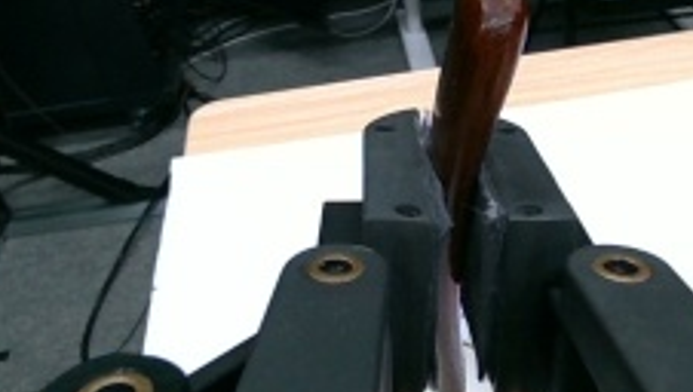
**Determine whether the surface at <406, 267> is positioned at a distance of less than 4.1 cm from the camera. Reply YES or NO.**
NO

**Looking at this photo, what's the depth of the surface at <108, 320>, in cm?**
about 123.2 cm

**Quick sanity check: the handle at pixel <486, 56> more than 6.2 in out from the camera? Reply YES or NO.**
NO

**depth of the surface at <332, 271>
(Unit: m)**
about 0.077 m

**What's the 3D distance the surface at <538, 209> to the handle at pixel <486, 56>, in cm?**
about 2.0 cm

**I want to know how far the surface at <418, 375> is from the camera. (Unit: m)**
about 0.085 m

